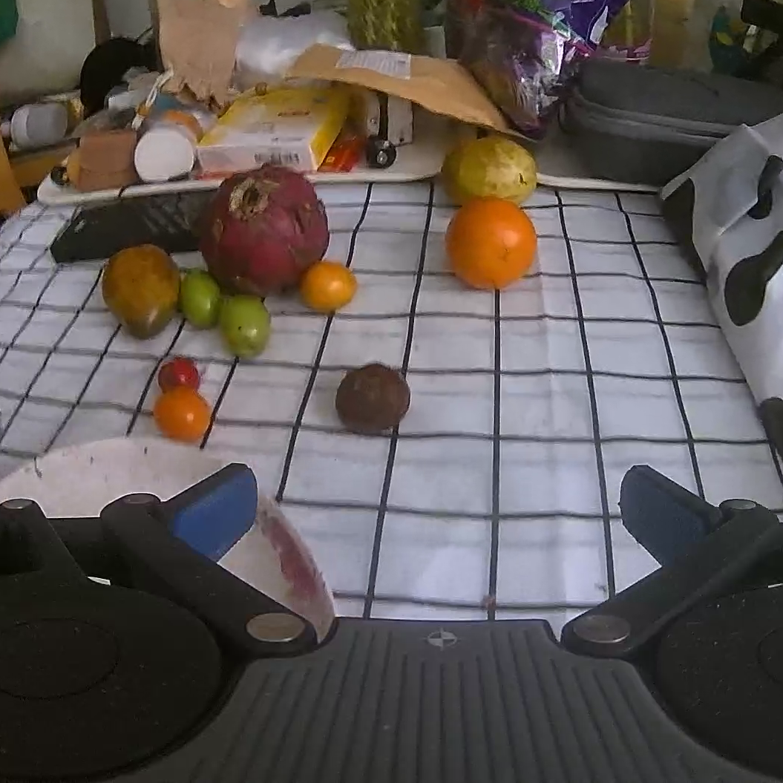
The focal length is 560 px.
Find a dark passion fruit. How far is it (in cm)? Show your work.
Location: (372, 398)
Opposite edges: (335, 399), (410, 399)
Span in the image = 410 - 335 = 75 px
Actual span: about 3.5 cm
Depth = focal length * actual span / span in the image = 560 * 3.5 / 75 = 26.1 cm
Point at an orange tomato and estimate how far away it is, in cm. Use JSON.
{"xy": [182, 412], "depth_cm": 24.3}
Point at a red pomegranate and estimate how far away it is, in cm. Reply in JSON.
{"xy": [266, 237], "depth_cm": 28.4}
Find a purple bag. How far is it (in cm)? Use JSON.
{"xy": [551, 12], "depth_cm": 37.7}
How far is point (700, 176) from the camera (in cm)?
32.8
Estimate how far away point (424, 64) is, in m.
0.430
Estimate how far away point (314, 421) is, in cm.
26.0
